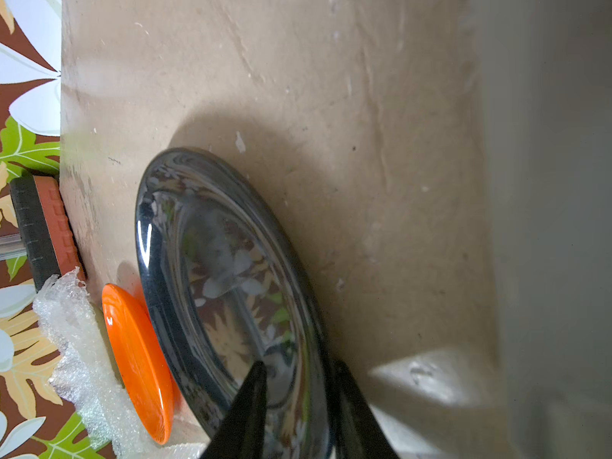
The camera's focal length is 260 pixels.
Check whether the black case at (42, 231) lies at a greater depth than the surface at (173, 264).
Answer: yes
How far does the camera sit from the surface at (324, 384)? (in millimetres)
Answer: roughly 87 mm
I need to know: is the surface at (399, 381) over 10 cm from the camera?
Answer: no
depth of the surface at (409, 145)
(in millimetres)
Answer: roughly 67 mm
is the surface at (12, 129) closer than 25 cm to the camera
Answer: no
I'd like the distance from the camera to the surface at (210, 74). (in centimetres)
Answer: roughly 10.9 cm
